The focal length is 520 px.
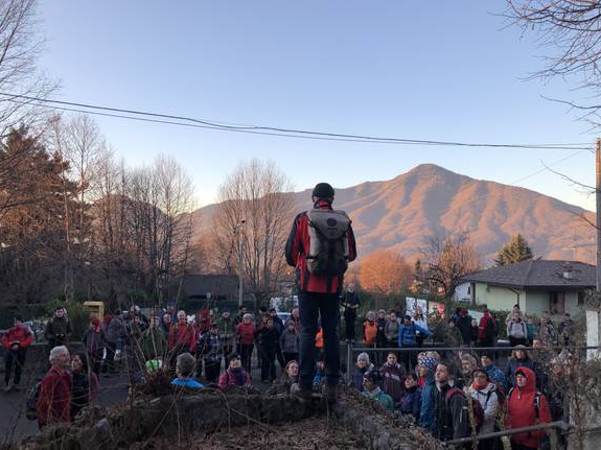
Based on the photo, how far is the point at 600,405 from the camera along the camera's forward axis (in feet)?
25.3

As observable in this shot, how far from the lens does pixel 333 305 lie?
4.24 metres

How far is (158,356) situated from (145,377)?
16 centimetres

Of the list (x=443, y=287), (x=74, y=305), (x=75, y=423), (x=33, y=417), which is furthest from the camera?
(x=443, y=287)

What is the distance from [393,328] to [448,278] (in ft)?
80.6

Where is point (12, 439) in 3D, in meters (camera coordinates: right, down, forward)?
(-1.48, 1.10, 2.65)

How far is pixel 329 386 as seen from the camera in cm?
403

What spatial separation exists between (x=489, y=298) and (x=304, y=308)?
122ft

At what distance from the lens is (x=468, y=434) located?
5.54 m

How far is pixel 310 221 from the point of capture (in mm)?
4013

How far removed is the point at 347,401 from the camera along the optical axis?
13.0 ft

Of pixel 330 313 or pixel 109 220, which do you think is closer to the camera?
pixel 330 313

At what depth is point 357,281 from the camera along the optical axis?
7358 cm

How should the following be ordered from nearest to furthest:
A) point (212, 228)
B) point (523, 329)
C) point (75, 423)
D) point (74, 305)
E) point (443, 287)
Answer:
1. point (75, 423)
2. point (523, 329)
3. point (74, 305)
4. point (443, 287)
5. point (212, 228)

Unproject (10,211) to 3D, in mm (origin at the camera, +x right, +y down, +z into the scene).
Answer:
(-12611, -589, 22496)

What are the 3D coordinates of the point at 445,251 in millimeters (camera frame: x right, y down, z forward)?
(13520, 2438, 48437)

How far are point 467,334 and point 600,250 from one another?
15.5 ft

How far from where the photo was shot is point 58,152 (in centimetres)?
3373

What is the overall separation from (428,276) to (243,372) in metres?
37.7

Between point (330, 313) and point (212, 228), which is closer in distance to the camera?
point (330, 313)

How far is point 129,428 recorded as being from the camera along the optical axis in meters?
3.12

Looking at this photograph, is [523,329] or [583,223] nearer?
[583,223]

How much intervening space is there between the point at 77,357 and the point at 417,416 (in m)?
4.18
